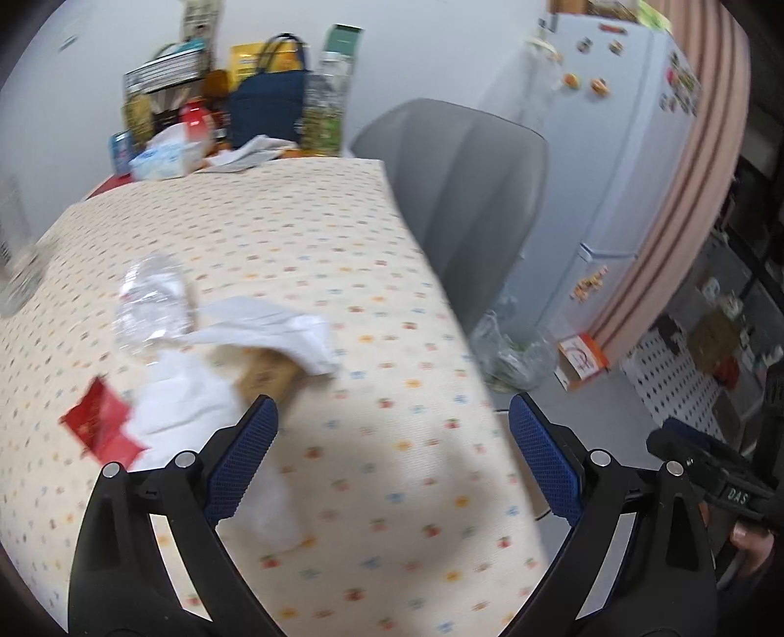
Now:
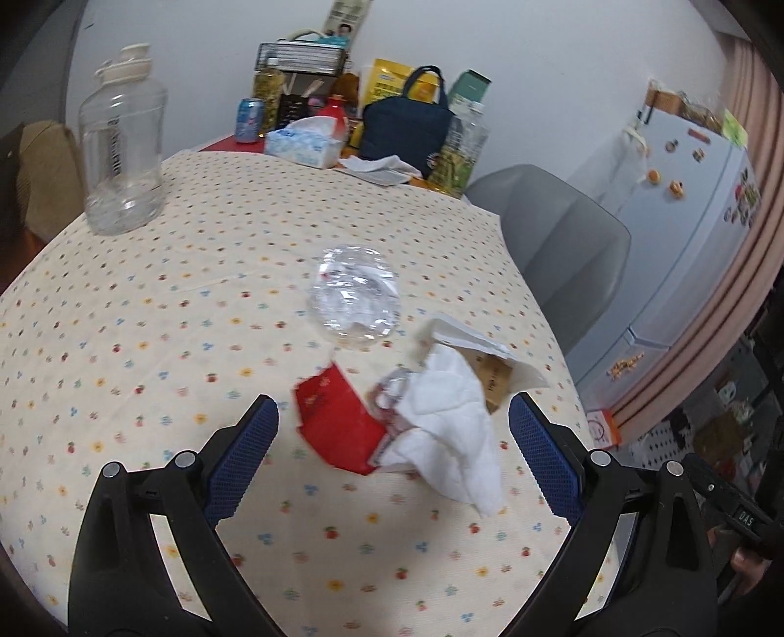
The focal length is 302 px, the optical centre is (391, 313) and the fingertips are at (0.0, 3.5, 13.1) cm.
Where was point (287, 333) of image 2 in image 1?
[107, 363]
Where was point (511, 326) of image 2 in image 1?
[358, 283]
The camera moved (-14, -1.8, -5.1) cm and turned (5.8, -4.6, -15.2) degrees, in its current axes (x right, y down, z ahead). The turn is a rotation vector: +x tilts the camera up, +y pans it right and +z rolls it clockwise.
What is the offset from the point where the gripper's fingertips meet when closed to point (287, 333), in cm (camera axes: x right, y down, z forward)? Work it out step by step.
In image 1: (107, 363)
Lens distortion: too large to triangulate
Estimated depth: about 22.4 cm
Right of the camera: about -8.0 cm
Down from the camera: about 1.5 cm
Offset = (right, down, depth) - fingertips = (-8.0, 1.5, 22.4) - (0.0, 3.5, 13.1) = (-8.0, -2.0, 9.3) cm
Would the fingertips close on that exact spot? no
